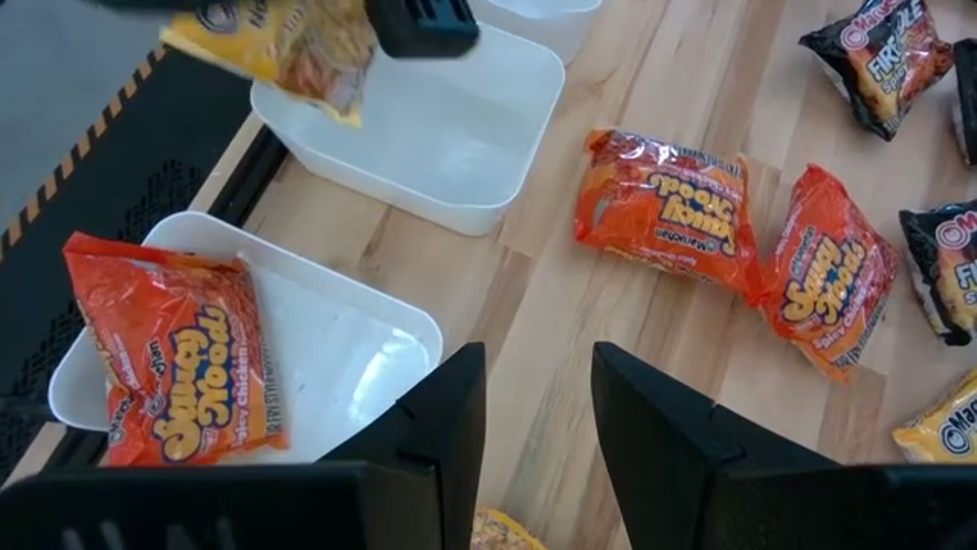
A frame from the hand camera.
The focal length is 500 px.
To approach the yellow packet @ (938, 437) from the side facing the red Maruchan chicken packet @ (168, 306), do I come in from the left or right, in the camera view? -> left
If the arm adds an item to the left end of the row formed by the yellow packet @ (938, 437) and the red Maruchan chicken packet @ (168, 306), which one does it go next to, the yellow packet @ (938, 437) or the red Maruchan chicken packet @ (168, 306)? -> the red Maruchan chicken packet
